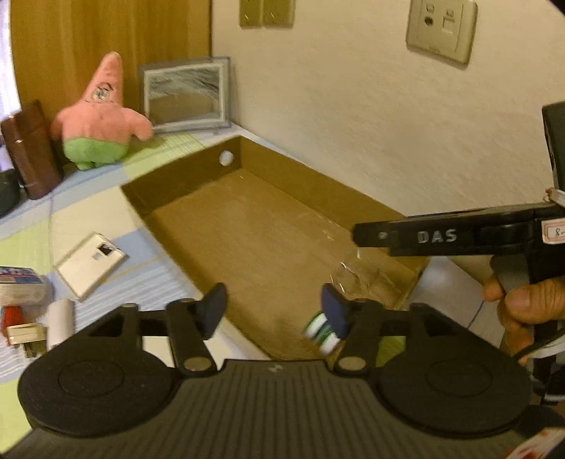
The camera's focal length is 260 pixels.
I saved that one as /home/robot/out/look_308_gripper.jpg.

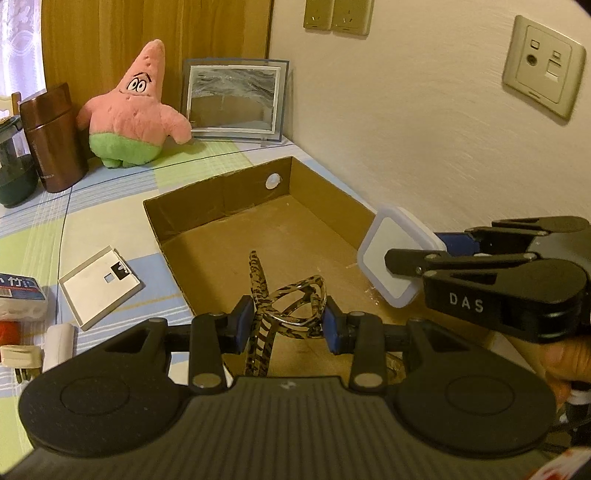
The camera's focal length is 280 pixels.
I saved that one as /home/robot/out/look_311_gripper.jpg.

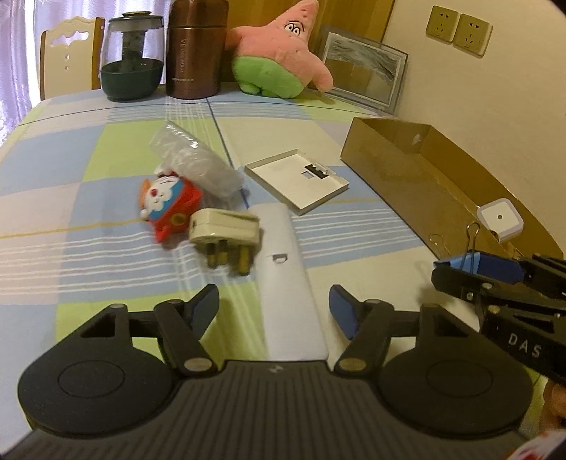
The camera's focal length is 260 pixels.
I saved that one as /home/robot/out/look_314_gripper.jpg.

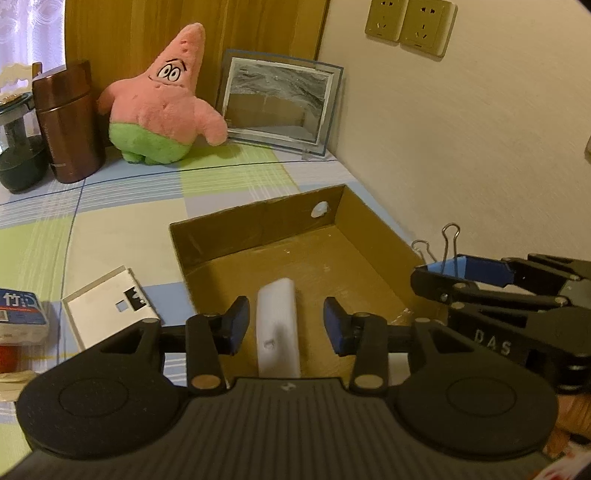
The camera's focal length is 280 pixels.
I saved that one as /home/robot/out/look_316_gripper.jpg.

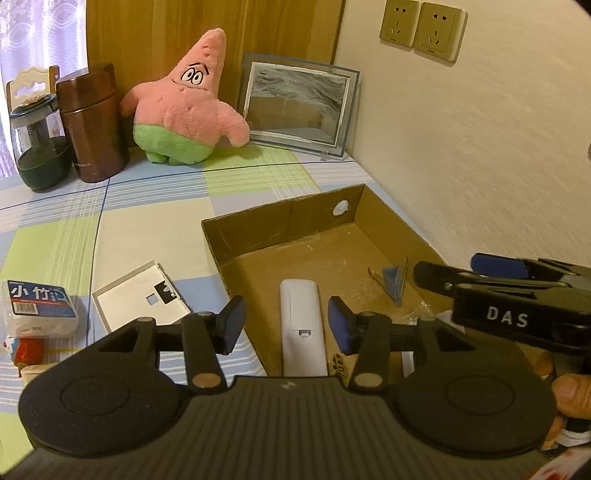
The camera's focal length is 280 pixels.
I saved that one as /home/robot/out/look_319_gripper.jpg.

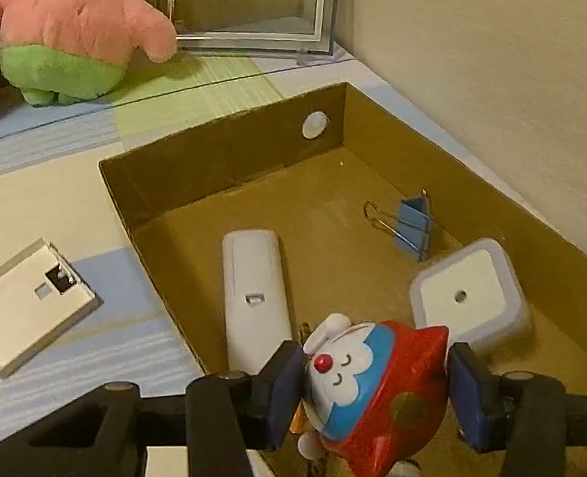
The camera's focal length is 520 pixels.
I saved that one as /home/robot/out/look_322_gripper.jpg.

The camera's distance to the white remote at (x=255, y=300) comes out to 30.7 cm.
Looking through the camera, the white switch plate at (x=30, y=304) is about 32.5 cm away.
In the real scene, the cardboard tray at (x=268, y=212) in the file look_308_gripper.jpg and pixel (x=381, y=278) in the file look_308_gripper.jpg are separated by 17.4 cm, point to point.
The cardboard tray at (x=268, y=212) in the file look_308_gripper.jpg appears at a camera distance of 36.4 cm.
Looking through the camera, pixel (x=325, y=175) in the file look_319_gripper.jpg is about 46.4 cm away.
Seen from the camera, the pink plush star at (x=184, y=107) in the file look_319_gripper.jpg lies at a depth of 36.2 cm.
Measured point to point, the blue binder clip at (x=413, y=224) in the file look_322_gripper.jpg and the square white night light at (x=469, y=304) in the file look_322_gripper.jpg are 8.2 cm apart.
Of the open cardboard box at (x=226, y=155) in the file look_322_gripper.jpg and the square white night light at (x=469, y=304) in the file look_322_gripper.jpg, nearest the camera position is the square white night light.
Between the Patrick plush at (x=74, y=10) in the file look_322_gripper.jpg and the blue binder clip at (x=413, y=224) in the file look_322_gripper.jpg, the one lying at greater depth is the Patrick plush.
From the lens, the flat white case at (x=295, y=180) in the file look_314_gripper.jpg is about 28.7 cm away.
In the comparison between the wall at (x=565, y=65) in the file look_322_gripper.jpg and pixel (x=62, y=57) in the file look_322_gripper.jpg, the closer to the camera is the wall at (x=565, y=65) in the file look_322_gripper.jpg.
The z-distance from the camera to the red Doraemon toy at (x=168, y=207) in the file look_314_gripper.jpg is 17.8 cm.
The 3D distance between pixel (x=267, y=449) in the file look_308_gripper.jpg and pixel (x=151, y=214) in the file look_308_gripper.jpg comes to 36.3 cm.
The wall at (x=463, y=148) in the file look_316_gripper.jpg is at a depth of 27.7 cm.
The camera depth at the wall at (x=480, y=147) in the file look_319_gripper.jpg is 26.9 cm.
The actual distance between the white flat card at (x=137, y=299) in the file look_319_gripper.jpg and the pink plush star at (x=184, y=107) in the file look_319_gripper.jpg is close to 28.2 cm.
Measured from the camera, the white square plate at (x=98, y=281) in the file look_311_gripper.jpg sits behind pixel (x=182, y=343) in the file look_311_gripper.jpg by 17.1 cm.
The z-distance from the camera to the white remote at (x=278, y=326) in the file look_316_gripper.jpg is 23.1 cm.
